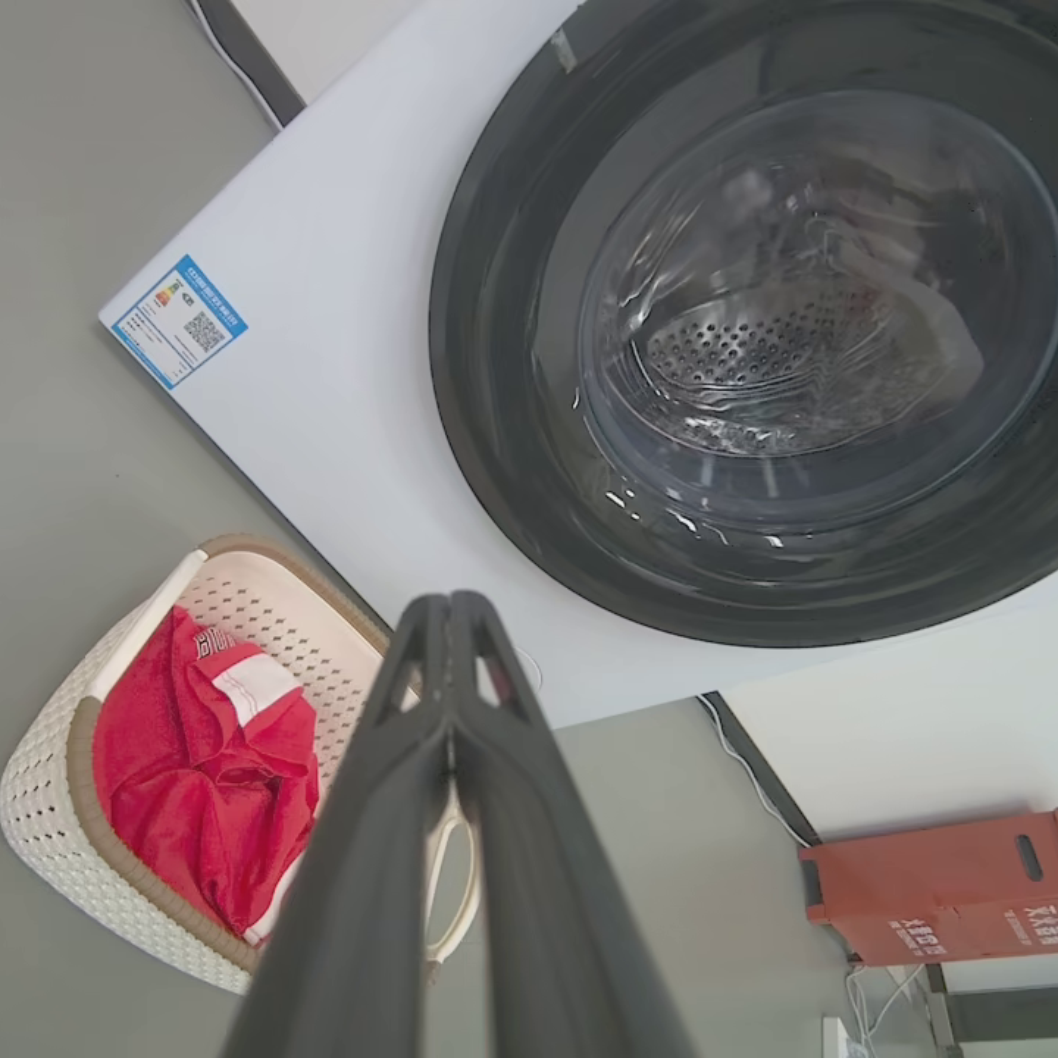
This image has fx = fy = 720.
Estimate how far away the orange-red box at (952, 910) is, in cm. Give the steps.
Real span ≈ 35.1 cm
Endpoints: (941, 828), (960, 960)
Span in the image = √((960 − 941)² + (960 − 828)²) = 133 px
Depth = focal length × real span / span in the image = 720 × 35.1 / 133 = 190.0 cm
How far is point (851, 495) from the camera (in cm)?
56.9
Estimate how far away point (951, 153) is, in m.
0.42
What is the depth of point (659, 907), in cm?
114.1
